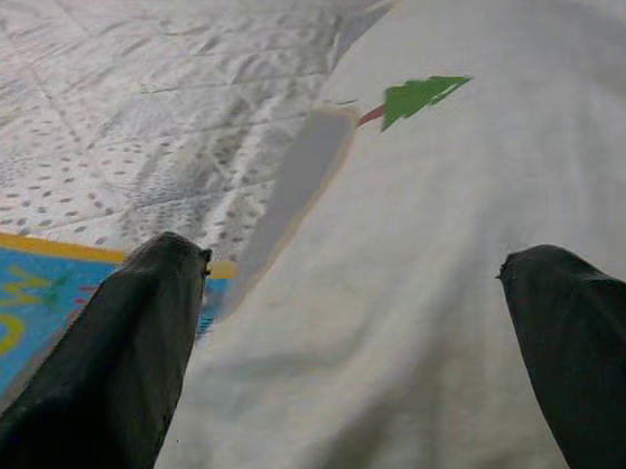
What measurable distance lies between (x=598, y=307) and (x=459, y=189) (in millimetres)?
108

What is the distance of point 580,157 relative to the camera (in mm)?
167

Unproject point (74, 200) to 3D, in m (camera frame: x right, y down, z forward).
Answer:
(-0.182, -0.025, 0.353)

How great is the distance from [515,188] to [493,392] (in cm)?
7.3

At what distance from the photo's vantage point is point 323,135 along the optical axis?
0.884ft

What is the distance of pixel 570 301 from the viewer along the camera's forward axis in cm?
7.6

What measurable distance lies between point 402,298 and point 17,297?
239 millimetres

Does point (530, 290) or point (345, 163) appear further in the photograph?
point (345, 163)

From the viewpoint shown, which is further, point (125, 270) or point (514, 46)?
point (514, 46)

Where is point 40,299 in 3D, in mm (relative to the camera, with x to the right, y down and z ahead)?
(-162, 39, 276)

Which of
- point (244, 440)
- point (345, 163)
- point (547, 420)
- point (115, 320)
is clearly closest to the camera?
point (115, 320)

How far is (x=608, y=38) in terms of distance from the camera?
23.2 centimetres

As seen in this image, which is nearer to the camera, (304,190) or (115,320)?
(115,320)

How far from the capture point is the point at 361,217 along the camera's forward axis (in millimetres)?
190

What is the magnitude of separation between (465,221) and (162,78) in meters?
0.49

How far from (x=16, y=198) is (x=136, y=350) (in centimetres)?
34.5

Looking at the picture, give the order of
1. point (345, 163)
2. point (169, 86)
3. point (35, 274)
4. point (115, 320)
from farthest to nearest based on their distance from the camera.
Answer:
1. point (169, 86)
2. point (35, 274)
3. point (345, 163)
4. point (115, 320)

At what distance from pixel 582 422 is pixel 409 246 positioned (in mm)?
98

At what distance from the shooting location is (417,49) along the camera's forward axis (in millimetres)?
276

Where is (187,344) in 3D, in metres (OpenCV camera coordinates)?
(-0.026, 0.023, 0.094)

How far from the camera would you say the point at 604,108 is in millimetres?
182

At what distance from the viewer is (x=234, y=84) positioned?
564 mm

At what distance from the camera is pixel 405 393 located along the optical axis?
139 mm
